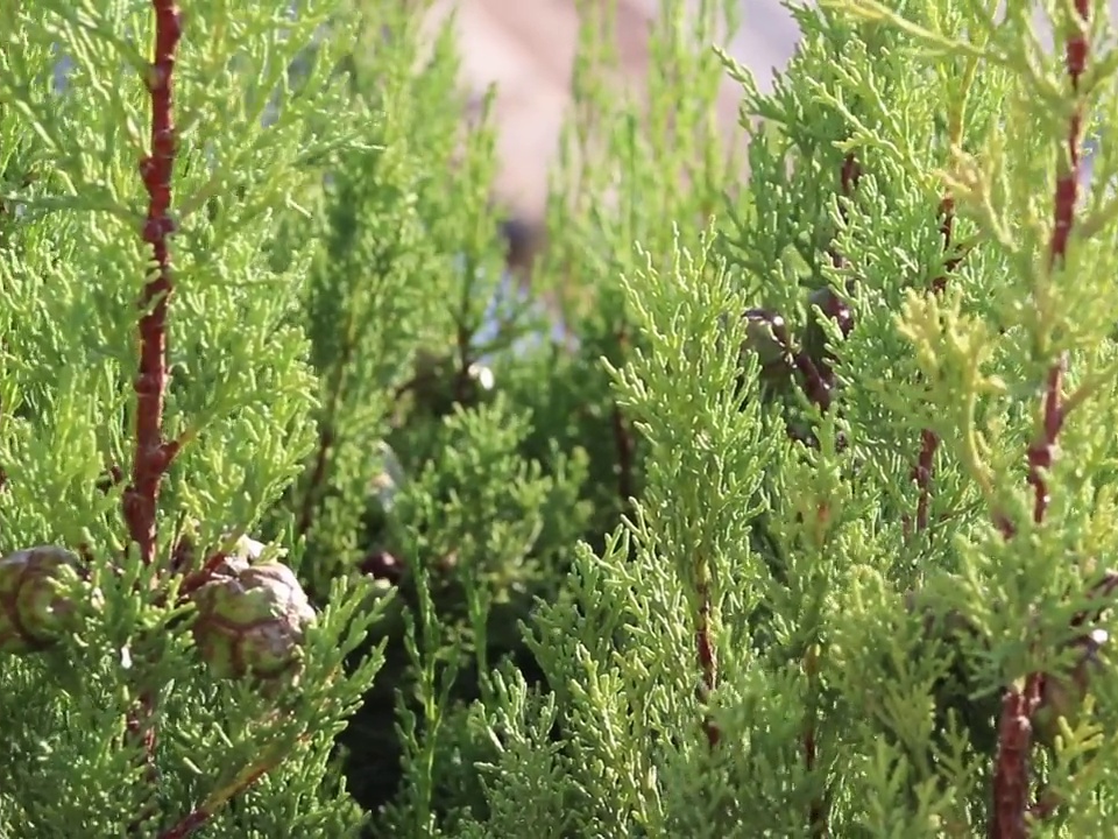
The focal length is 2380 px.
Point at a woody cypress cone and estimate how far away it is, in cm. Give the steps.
Position in the image: (250, 620)
Endpoints: (248, 551), (257, 678)
Span in the image = sqrt((257 - 248)**2 + (678 - 551)**2) = 127 px
Real span ~ 2.6 cm
Distance = focal length * real span / span in the image = 2380 * 2.6 / 127 = 48.7 cm
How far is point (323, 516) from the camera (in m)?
0.75
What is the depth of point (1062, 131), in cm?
44.8
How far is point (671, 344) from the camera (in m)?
0.52
